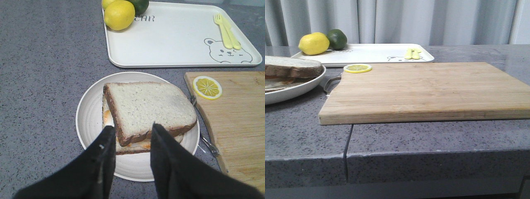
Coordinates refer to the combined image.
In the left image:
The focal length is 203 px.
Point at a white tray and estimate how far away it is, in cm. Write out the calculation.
Position in the image: (174, 41)
Endpoints: (105, 35), (243, 33)
Size in the image = √((243 − 105)² + (35 − 33)²) = 138 px
True size ≈ 37.6 cm
Depth = focal length × true size / size in the image = 203 × 37.6 / 138 = 55.3 cm
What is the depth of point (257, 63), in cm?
49.2
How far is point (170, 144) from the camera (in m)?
0.092
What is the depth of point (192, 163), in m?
0.076
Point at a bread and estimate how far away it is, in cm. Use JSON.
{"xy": [149, 107], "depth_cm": 31.2}
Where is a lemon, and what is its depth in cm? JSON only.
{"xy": [119, 14], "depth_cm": 46.6}
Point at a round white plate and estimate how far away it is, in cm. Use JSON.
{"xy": [89, 120], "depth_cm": 33.1}
